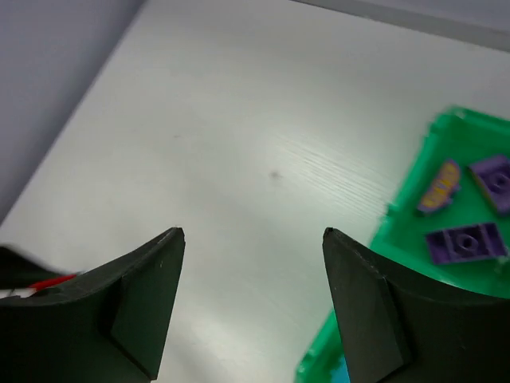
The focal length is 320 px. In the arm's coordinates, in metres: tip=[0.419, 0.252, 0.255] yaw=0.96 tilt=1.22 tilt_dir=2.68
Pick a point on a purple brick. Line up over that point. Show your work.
Purple brick: at (476, 242)
Where the gripper would land: (335, 272)
Error right in the picture ≈ 0.134 m
Error up in the picture ≈ 0.017 m
Picture right, in the arm's axes = (cos(yaw), sin(yaw)) = (cos(0.96), sin(0.96)) = (0.574, 0.819)
Picture up, in the arm's axes = (-sin(yaw), cos(yaw)) = (-0.819, 0.574)
Move = error right * picture right + error up * picture up = 0.134 * (0.574, 0.819) + 0.017 * (-0.819, 0.574) = (0.063, 0.120) m
New position = tip + move = (0.419, 0.252) + (0.063, 0.120) = (0.482, 0.372) m
Length of the move = sqrt(0.063^2 + 0.120^2) = 0.136 m
Lined up before the move (within 0.02 m)? 0.136 >= 0.02, so no
